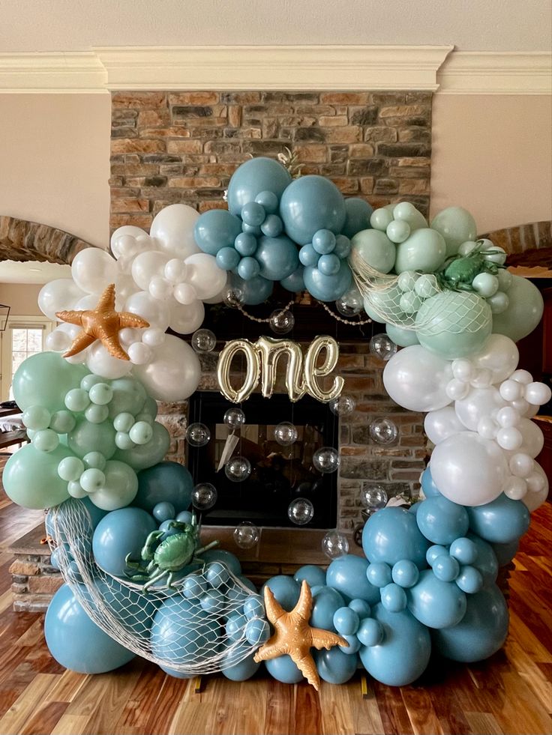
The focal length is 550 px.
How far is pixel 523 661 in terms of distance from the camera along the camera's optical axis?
7.36ft

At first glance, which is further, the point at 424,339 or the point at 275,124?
the point at 275,124

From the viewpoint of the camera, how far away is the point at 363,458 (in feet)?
10.4

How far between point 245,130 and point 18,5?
1134 millimetres

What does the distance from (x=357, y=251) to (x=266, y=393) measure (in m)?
0.65

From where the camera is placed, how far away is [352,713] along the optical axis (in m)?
1.85

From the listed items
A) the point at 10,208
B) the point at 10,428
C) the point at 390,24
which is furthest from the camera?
the point at 10,428

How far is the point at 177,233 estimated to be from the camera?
2.07m

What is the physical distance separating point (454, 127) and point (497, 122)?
0.75ft

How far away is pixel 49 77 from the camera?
2.94 m

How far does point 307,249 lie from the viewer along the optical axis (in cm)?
198

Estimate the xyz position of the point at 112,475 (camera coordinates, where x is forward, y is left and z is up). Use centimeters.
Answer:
(194, 58, -38)

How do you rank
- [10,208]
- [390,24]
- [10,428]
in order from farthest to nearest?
[10,428] > [10,208] > [390,24]

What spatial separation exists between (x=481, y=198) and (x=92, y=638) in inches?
107

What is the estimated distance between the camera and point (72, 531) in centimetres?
197

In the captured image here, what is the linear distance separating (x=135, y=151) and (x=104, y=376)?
153cm

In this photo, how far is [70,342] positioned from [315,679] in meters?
1.46

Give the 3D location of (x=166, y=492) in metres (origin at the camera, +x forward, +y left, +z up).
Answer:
(2.10, 0.42, -0.48)

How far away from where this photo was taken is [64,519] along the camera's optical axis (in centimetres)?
197

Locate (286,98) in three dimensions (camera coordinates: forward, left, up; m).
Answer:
(2.85, -0.06, 1.40)

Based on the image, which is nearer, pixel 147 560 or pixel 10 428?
pixel 147 560

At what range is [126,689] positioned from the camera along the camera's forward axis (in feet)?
6.50

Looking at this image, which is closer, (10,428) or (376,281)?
(376,281)
